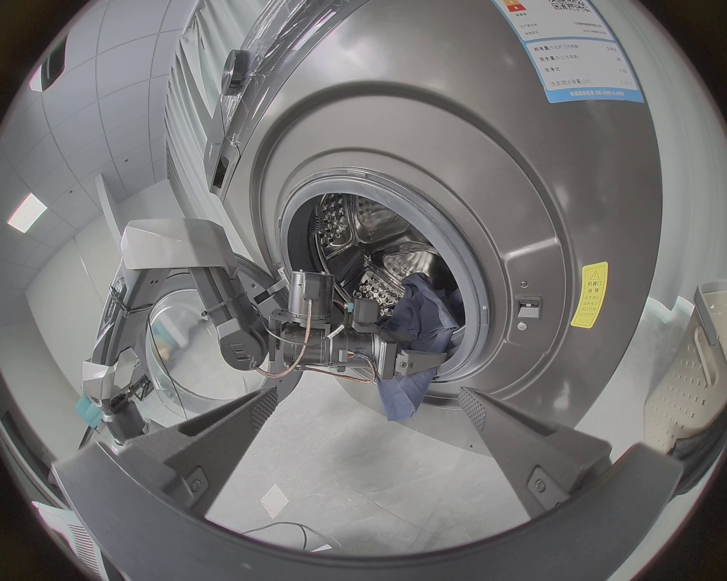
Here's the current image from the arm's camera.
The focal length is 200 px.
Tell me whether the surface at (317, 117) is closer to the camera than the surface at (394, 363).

yes

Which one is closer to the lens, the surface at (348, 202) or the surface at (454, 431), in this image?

The surface at (454, 431) sits closer.

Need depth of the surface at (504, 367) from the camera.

That's 17.7 cm.

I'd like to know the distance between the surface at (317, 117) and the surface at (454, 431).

About 54.0 cm, straight-line.

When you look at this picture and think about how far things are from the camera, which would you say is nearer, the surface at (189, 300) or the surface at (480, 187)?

The surface at (480, 187).

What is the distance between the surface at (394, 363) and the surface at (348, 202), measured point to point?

The distance is about 46.9 cm.

